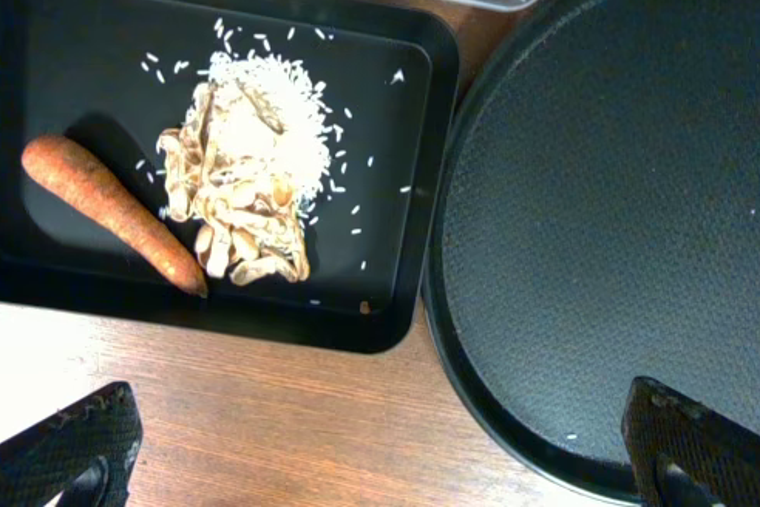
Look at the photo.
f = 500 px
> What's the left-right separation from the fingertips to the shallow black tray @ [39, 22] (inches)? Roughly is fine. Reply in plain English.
To line the gripper up with the shallow black tray @ [39, 22], it needs to move 8 inches to the left.
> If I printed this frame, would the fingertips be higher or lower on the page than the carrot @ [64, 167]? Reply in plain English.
The fingertips are lower in the frame.
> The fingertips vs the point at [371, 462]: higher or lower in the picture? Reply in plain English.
In the picture, the fingertips appear higher than the point at [371, 462].
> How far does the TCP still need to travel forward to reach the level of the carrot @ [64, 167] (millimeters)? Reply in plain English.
The forward offset of the carrot @ [64, 167] from the gripper's fingertips along the approach axis is 184 millimeters.
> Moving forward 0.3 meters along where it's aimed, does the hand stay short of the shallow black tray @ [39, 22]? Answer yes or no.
No
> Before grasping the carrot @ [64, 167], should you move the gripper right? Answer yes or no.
No
